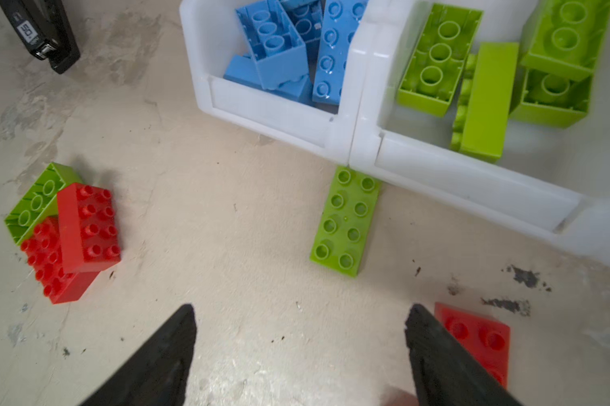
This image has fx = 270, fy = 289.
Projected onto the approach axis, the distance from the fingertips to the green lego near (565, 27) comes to 10 centimetres.
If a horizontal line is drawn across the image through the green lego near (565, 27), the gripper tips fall below it.
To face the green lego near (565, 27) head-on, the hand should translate 14 centimetres to the right and 9 centimetres up.
